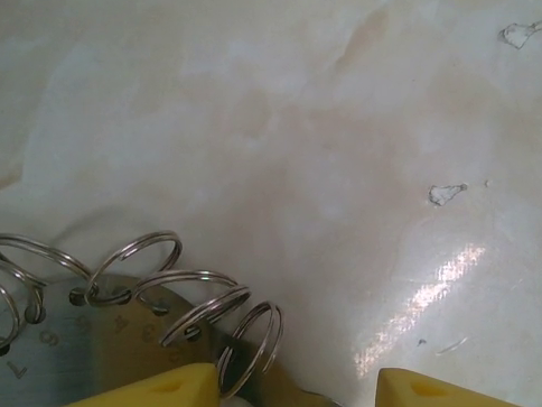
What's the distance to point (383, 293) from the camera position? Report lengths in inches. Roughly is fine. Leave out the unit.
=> 5
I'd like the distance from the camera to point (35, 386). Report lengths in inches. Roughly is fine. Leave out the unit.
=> 4
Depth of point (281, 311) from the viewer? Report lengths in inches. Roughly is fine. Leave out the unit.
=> 4
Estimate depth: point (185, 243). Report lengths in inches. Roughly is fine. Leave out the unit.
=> 4
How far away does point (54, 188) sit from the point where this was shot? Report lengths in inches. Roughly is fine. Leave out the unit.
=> 4
